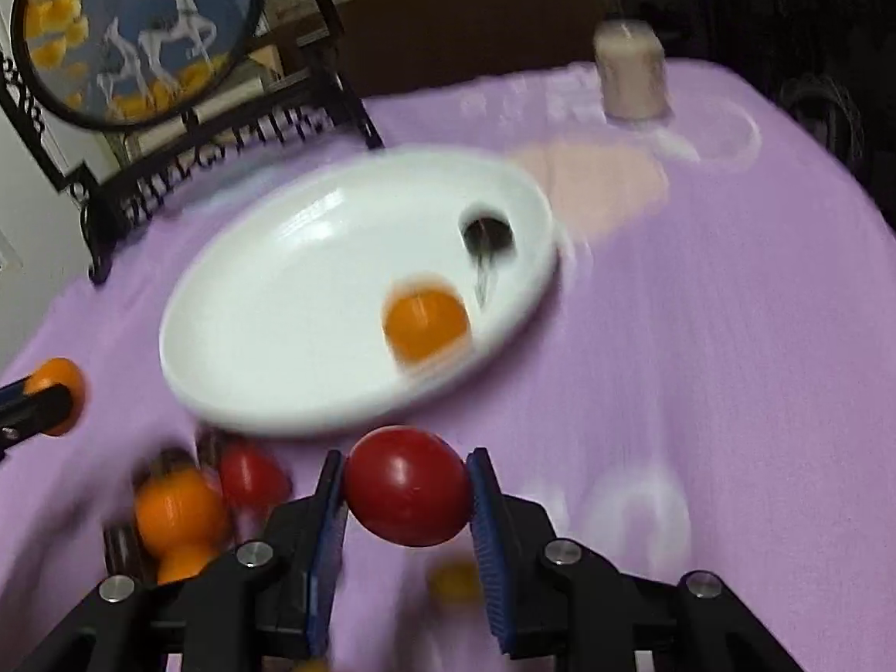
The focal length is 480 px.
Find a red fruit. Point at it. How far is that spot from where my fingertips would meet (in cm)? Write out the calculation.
Where the fingertips would meet: pixel (415, 474), depth ≈ 12.9 cm
Red fruit: pixel (408, 487), depth ≈ 10.4 cm
Forward = object depth - fingertip depth = 10.4 - 12.9 = -2.5 cm
Right of the fingertips ≈ -0.2 cm
Down from the fingertips ≈ -0.4 cm
Straight-line distance = √(forward² + right² + down²) = √((-2.5)² + (-0.2)² + (-0.4)²) = 2.5 cm
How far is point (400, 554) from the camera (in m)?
0.178
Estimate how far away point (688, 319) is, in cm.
20.7
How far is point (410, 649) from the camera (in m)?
0.149
